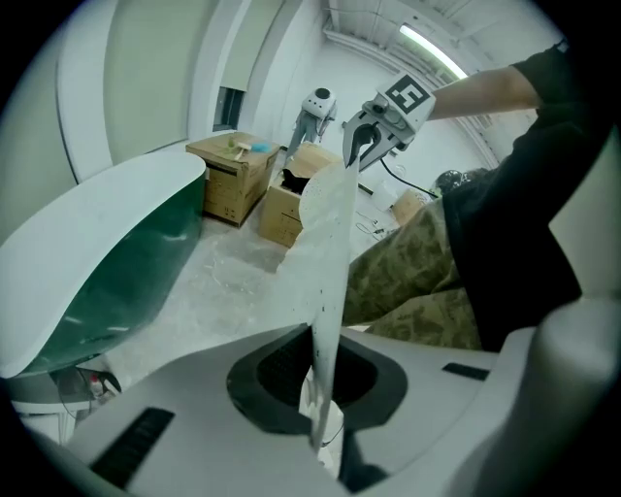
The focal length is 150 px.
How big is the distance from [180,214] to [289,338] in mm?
905

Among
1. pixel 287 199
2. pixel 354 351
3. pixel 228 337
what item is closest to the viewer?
pixel 354 351

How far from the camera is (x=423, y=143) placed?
2.25 m

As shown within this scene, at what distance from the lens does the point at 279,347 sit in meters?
0.07

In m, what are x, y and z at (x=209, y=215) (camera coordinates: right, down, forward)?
(-0.888, -0.298, 1.124)

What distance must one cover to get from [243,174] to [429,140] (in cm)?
371.8

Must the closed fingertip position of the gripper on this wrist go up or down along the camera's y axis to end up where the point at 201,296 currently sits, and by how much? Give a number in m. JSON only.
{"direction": "down", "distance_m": 0.247}

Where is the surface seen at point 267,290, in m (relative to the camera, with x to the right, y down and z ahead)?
(-0.299, 0.292, 0.978)

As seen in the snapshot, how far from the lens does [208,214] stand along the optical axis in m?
1.11

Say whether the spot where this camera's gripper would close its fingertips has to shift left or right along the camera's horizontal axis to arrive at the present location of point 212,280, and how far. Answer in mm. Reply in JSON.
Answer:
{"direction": "left", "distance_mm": 668}

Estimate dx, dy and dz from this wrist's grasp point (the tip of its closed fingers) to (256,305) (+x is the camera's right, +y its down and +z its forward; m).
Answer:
(-0.356, 0.314, 0.777)

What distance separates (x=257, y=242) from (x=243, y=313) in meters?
0.60

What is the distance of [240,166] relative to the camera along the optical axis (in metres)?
0.83

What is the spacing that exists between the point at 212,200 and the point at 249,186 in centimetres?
33.9

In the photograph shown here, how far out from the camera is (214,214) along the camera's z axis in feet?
3.66

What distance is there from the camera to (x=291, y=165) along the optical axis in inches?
47.99

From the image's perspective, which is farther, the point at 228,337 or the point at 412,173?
the point at 412,173

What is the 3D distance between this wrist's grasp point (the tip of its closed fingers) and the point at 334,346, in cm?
3.2

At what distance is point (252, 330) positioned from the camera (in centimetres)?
78.2

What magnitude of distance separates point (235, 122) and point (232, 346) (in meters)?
2.91

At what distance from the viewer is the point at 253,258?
1.09m

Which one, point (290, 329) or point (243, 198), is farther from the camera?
point (243, 198)

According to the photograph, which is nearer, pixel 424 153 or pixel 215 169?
pixel 215 169

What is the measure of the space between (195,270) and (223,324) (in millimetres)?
428

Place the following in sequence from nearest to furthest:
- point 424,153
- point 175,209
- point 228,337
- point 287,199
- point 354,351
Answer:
1. point 354,351
2. point 175,209
3. point 228,337
4. point 287,199
5. point 424,153

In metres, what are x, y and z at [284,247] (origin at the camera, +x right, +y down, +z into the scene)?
(-0.225, -0.016, 1.280)

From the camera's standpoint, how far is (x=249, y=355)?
0.06 meters
